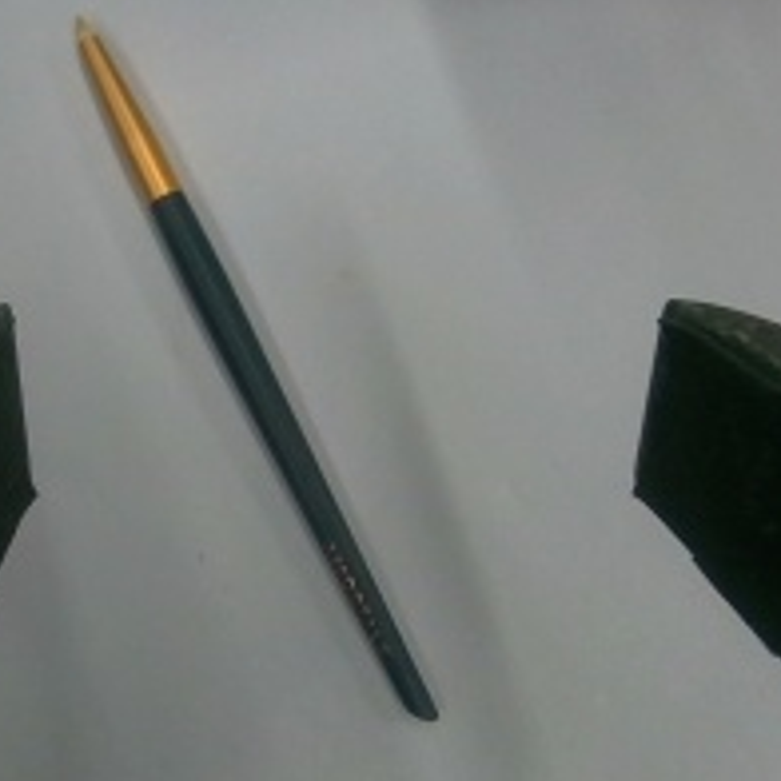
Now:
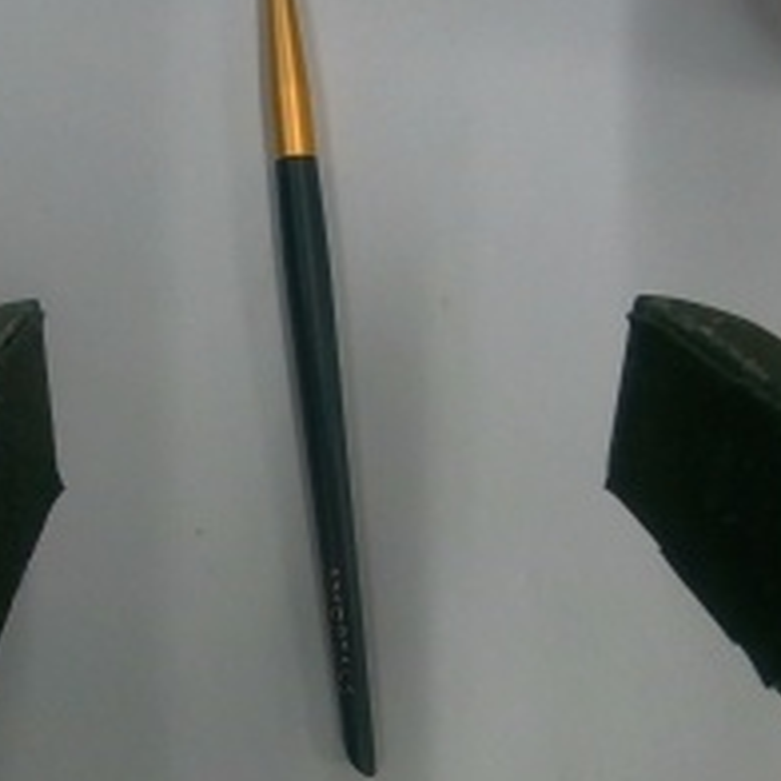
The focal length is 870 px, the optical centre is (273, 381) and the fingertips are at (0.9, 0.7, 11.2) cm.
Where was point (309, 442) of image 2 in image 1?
[269, 443]
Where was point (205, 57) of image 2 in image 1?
[56, 141]
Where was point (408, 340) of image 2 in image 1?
[324, 320]
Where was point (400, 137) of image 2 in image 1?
[250, 146]
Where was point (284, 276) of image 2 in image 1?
[194, 306]
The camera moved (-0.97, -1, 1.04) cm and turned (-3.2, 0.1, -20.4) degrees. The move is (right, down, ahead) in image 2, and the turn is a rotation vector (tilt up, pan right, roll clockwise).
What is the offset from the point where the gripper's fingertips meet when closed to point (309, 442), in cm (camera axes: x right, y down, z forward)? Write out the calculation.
Same point in image 1: (269, 443)
Lens distortion: small
Corrected for the turn = (269, 443) rotated by (3.2, -0.1, 20.4) degrees = (255, 390)
Disparity in x = 255 - 309 = -54 px
Pixels from centre = 255 - 273 = -18 px
Depth = (focal length * move right - pixels from centre * move ahead) / disparity = (870 * (-0.97) - (-18) * 1.04) / (-54) = (-843.9 - (-18.72)) / (-54) = -825.18 / (-54) = 15.3 cm
Right of the camera = (x - centre x) * depth / focal length = (309 - 273) * 15.3 / 870 = 0.6 cm
Down from the camera = (y - centre y) * depth / focal length = (442 - 381) * 15.3 / 870 = 1.1 cm
Offset = (right, down, depth) - fingertips = (0.6, 1.1, 15.3) - (0.9, 0.7, 11.2) = (-0.3, 0.4, 4.1) cm
Between the fingers? no
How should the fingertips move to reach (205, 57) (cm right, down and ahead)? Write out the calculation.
Same point in image 1: (56, 141)
Lens distortion: small
Corrected for the turn = (56, 141) rotated by (3.2, -0.1, 20.4) degrees = (158, 26)
Disparity in x = 158 - 205 = -47 px
Pixels from centre = 158 - 273 = -115 px
Depth = (focal length * move right - pixels from centre * move ahead) / disparity = (870 * (-0.97) - (-115) * 1.04) / (-47) = (-843.9 - (-119.6)) / (-47) = -724.3 / (-47) = 15.4 cm
Right of the camera = (x - centre x) * depth / focal length = (205 - 273) * 15.4 / 870 = -1.2 cm
Down from the camera = (y - centre y) * depth / focal length = (57 - 381) * 15.4 / 870 = -5.7 cm
Offset = (right, down, depth) - fingertips = (-1.2, -5.7, 15.4) - (0.9, 0.7, 11.2) = (-2.1, -6.4, 4.2) cm
Between the fingers? no
